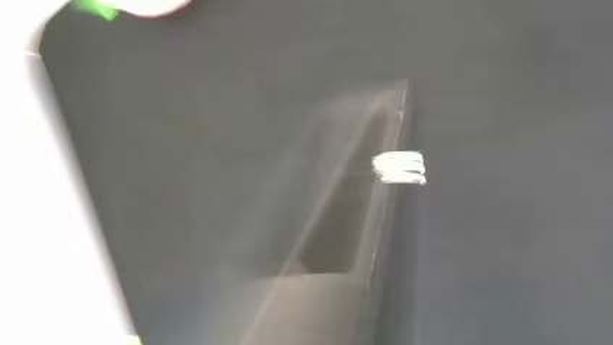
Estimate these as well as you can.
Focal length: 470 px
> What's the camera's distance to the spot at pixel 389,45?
384 millimeters
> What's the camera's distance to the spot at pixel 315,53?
397 millimeters
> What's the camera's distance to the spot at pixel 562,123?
343 millimeters
